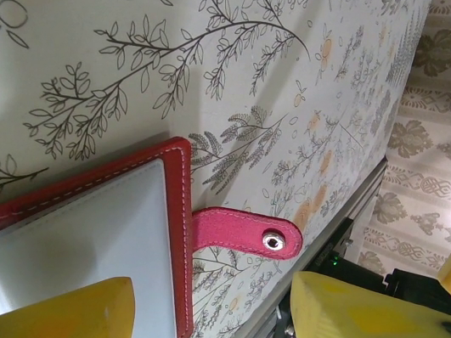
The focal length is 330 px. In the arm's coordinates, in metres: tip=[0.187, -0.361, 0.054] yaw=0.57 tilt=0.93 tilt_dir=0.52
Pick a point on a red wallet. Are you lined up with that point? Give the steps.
Red wallet: at (180, 220)
Where the gripper would land if lowered vertically: (139, 248)
Offset right in the picture ≈ 0.021 m
Offset up in the picture ≈ 0.000 m
Picture right, in the arm's axes = (cos(yaw), sin(yaw)) = (cos(0.57), sin(0.57)) = (0.842, 0.540)
Picture up, in the arm's axes = (-sin(yaw), cos(yaw)) = (-0.540, 0.842)
Move = offset right · picture right + offset up · picture up = 0.021 · (0.842, 0.540) + 0.000 · (-0.540, 0.842) = (0.018, 0.011) m
New position = tip + move = (0.187, -0.361) + (0.018, 0.011) = (0.205, -0.350) m
Distance to move = √(0.018² + 0.011²) = 0.021 m
Lined up (within 0.02 m)? 0.021 ≥ 0.02, so no
